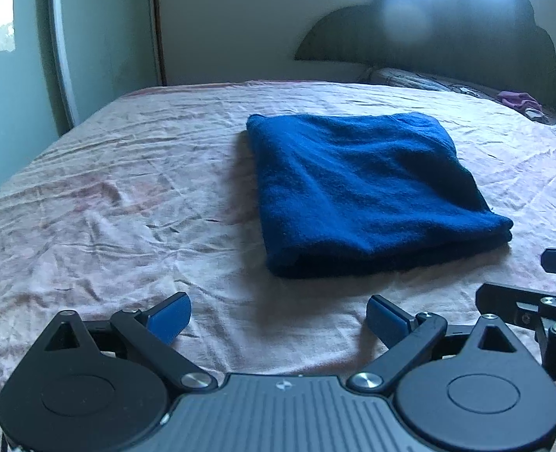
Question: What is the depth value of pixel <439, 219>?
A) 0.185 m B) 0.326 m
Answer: A

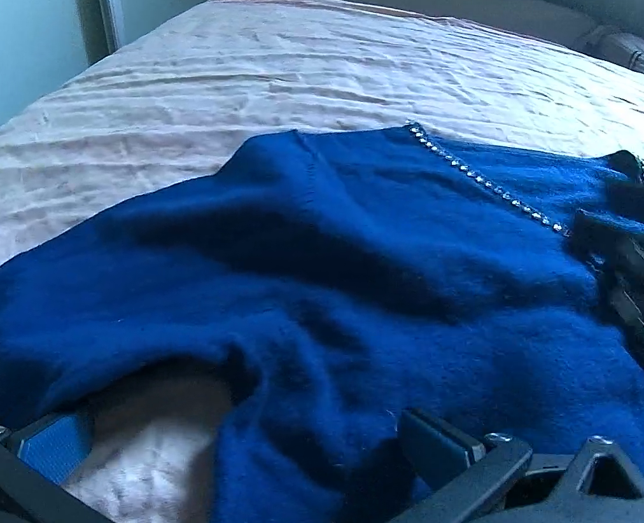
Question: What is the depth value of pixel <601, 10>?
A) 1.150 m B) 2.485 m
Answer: A

